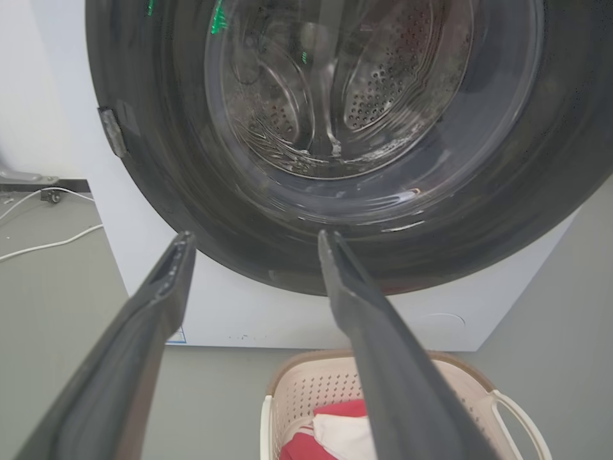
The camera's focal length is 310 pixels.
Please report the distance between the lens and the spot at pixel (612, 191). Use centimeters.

I'd say 124.0 centimeters.

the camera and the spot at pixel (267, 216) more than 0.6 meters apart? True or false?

False

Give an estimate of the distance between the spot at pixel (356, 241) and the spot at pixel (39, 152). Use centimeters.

About 114.5 centimeters apart.

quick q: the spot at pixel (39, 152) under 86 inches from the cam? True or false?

True

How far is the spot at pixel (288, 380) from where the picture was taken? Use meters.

Close to 0.451 meters.

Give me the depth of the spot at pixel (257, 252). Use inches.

Close to 15.7 inches.

